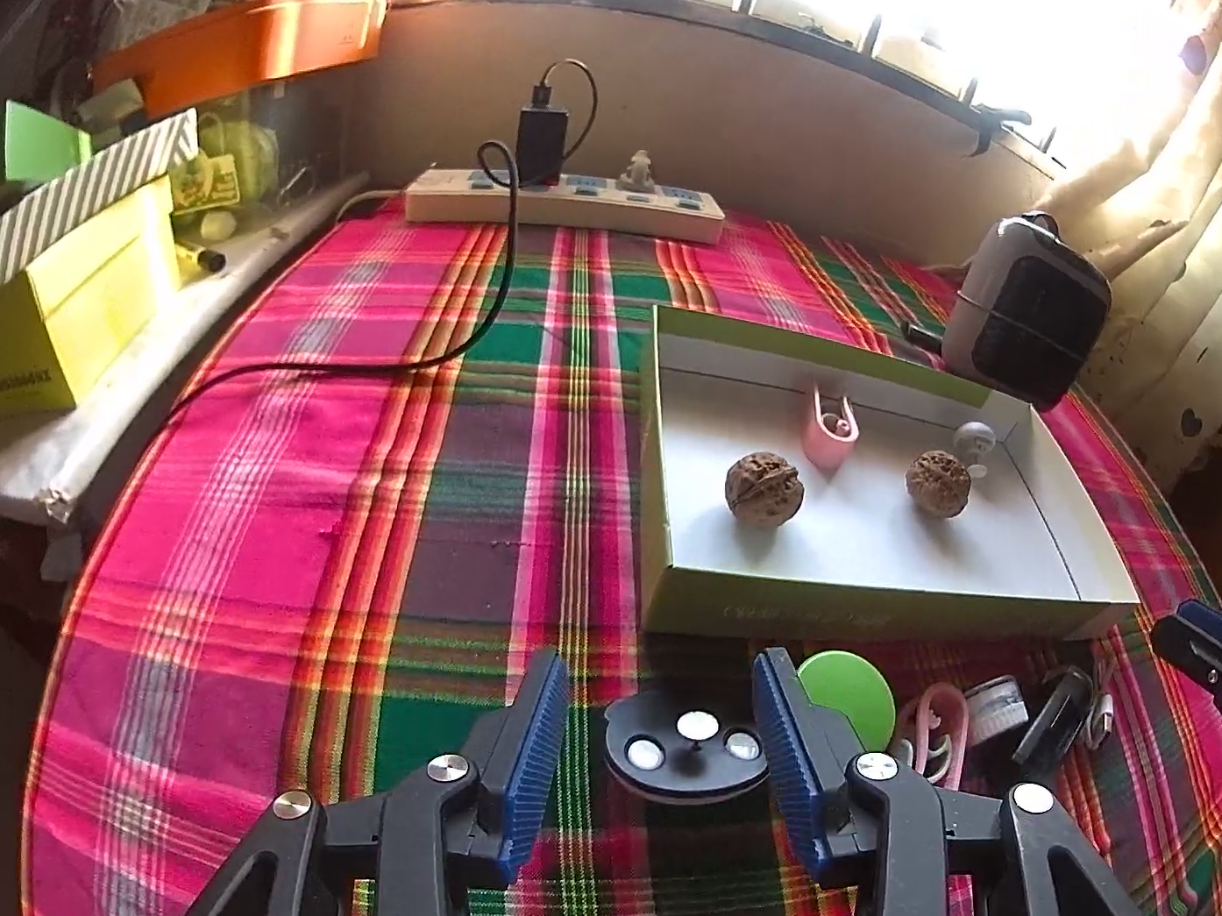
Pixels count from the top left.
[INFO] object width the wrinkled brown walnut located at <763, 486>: 2.9 cm
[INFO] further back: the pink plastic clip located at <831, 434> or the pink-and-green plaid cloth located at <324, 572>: the pink plastic clip
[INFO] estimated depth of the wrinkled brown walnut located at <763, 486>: 18.8 cm
